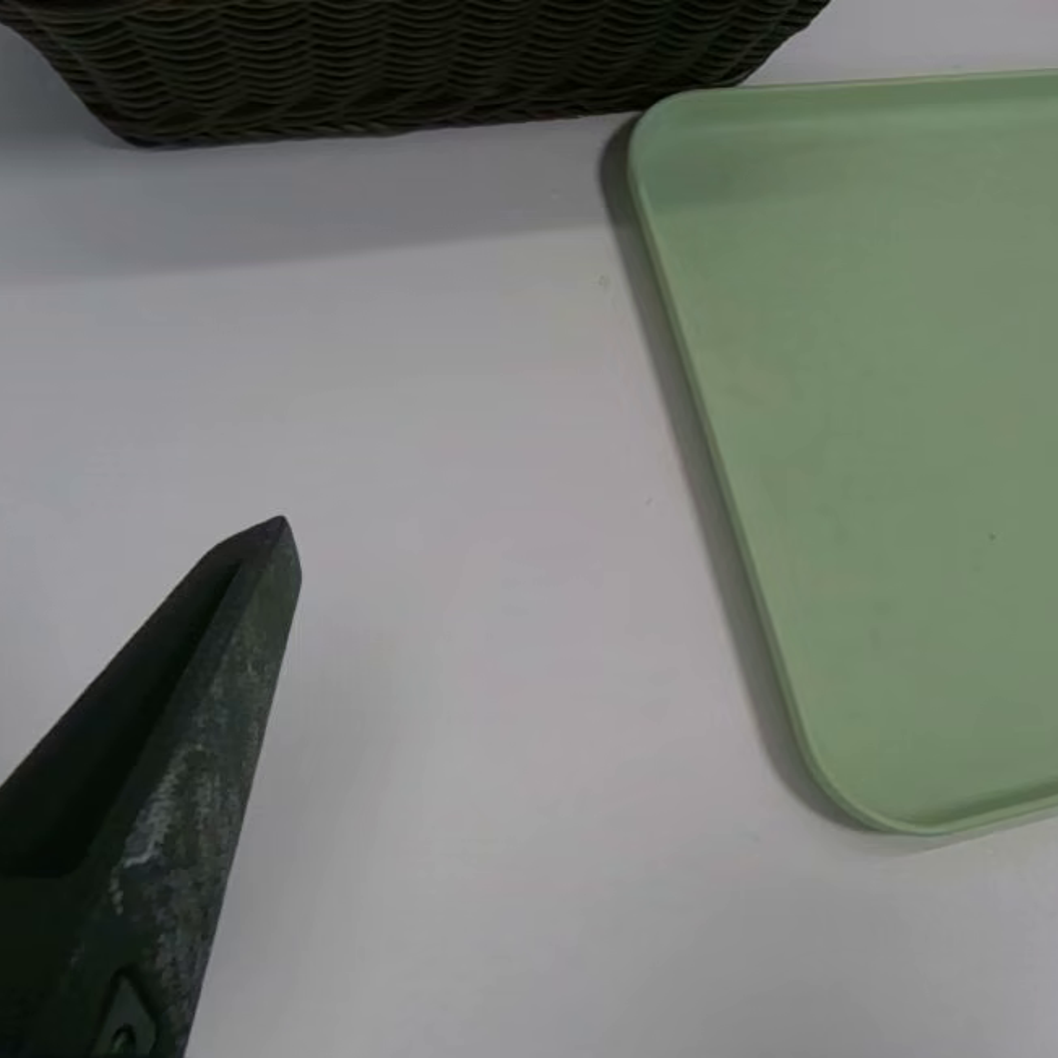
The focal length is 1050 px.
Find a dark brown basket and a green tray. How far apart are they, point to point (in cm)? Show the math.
Dark brown basket: at (195, 70), depth ≈ 30.1 cm
Green tray: at (953, 245), depth ≈ 38.0 cm
Gap across the image ≈ 24.7 cm
Depth gap = 38.0 − 30.1 = 7.9 cm
Straight-line distance = √(gap across the image² + depth gap²) = √(24.7² + 7.9²) = 25.9 cm
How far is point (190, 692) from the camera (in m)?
0.09
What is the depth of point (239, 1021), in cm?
25.5
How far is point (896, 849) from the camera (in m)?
0.30
